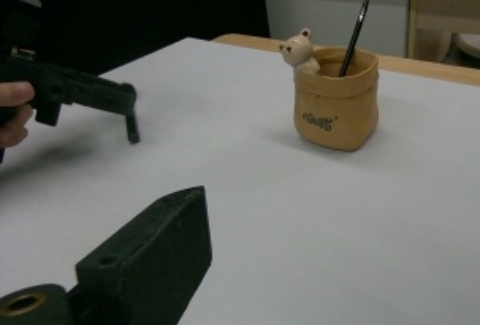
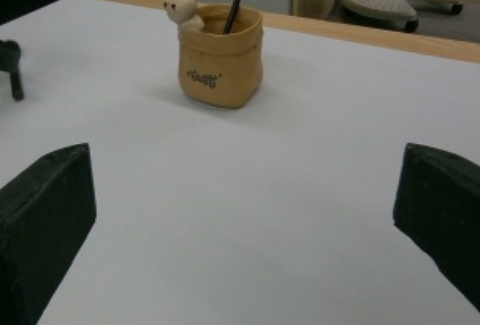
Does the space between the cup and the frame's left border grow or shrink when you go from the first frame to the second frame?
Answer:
shrink
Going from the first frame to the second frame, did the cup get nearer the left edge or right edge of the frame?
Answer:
left edge
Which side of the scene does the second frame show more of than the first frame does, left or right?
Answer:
right
